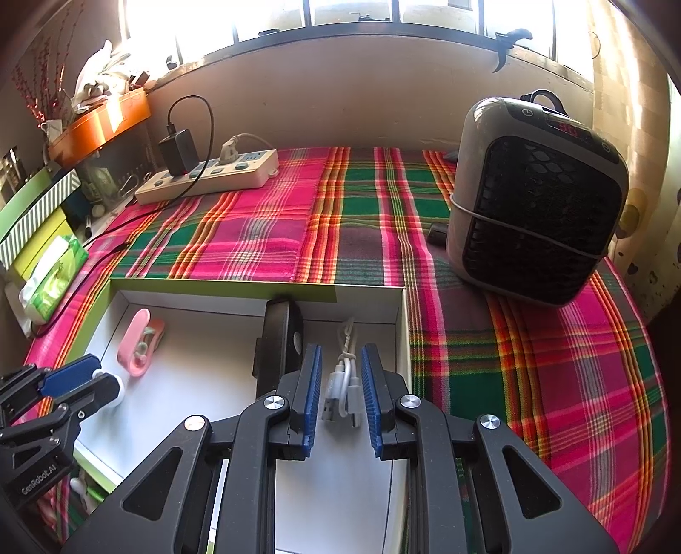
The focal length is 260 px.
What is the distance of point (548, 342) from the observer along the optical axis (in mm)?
140

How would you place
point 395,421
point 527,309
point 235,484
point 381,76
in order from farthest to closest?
point 381,76 > point 527,309 > point 395,421 > point 235,484

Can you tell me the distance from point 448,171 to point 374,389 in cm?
32.8

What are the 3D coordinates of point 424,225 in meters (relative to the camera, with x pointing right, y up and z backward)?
(0.080, 0.057, -0.233)

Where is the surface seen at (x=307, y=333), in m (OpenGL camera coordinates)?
(-0.019, -0.030, -0.161)

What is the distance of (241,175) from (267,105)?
0.636 feet

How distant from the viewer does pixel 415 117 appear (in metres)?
0.348

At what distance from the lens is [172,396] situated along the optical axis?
0.443ft

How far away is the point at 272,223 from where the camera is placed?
0.246 m

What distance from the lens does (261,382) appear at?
118 mm

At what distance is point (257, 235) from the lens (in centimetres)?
23.3

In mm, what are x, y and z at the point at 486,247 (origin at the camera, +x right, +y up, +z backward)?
(92, 24, -143)

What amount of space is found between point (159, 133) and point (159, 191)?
0.232 metres

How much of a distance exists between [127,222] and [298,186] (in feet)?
0.950

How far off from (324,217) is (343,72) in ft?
0.919

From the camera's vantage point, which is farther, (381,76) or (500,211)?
(381,76)

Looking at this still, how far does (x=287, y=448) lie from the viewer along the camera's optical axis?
63 millimetres

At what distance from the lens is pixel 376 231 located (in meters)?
0.224

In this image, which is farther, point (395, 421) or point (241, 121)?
point (241, 121)

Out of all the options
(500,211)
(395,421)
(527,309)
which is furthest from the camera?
(527,309)

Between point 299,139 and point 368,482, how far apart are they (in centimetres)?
47.7

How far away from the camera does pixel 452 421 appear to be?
0.069m
